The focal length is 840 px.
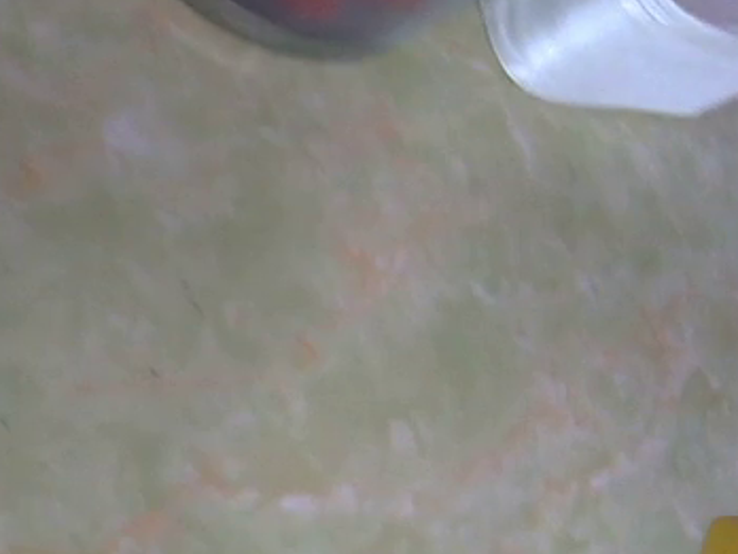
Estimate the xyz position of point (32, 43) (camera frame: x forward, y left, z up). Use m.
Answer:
(0.286, 0.120, 0.084)

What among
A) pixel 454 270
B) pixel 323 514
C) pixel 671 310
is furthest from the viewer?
pixel 671 310

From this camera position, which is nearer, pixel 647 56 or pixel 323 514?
pixel 323 514

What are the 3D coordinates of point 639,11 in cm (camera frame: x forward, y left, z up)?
(40.6, -12.9, 12.7)

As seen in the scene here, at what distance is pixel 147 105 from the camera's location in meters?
0.31

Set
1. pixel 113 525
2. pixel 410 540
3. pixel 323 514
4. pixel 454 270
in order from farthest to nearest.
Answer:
pixel 454 270, pixel 410 540, pixel 323 514, pixel 113 525

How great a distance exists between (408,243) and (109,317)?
0.489 feet

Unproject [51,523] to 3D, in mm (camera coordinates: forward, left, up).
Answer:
(249, 97, -75)

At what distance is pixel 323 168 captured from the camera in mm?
358

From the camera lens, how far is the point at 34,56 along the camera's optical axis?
0.28 metres

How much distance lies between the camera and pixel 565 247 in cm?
45.2

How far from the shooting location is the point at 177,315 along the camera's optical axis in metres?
0.29

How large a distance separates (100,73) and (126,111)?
0.67 inches

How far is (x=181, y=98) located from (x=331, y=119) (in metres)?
0.07

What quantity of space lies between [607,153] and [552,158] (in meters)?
0.06

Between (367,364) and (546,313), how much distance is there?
122mm

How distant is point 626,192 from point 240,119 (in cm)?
26.6

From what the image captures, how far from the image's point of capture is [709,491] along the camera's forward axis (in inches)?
18.60

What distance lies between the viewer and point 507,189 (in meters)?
0.43

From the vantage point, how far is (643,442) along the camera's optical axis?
448 mm

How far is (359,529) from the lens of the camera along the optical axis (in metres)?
0.32

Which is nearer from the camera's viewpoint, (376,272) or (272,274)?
(272,274)

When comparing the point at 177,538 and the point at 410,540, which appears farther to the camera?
the point at 410,540
